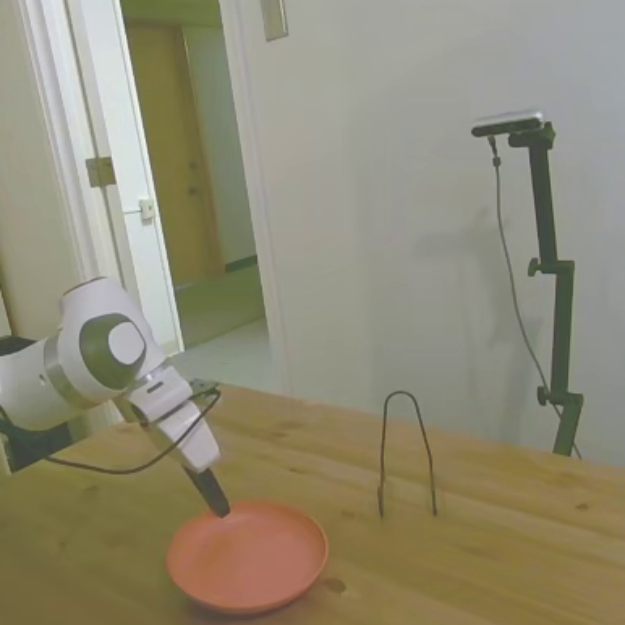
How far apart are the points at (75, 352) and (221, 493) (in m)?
0.297
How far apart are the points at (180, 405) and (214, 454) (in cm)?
7.0
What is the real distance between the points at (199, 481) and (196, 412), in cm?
12.9
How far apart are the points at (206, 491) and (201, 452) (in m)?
0.115
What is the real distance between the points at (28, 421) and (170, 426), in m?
0.154
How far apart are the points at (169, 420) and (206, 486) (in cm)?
14.2
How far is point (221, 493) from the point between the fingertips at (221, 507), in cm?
2.5
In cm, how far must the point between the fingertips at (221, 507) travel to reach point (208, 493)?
3.6
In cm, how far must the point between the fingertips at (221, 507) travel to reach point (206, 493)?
3.8
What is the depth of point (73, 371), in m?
0.664
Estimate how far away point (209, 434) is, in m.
0.745
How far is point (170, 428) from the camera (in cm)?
73.0
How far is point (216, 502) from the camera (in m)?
0.838
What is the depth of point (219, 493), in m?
0.839
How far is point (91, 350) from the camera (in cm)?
66.5
